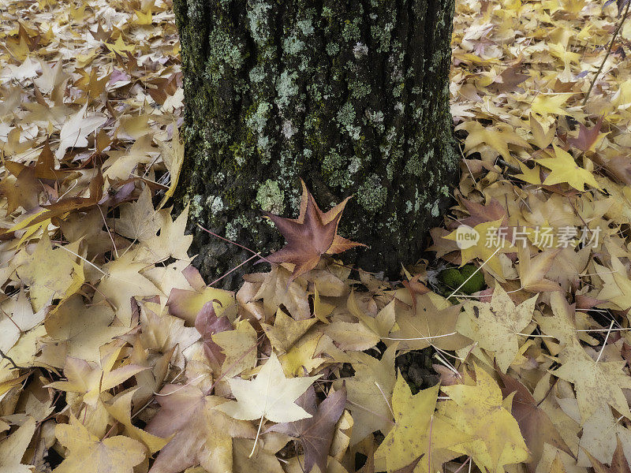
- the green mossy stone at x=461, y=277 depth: 67 centimeters.
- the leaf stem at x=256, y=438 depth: 49 centimeters.
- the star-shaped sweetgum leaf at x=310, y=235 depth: 56 centimeters.
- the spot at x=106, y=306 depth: 60 centimeters.
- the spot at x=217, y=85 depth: 59 centimeters.
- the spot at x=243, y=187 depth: 63 centimeters.
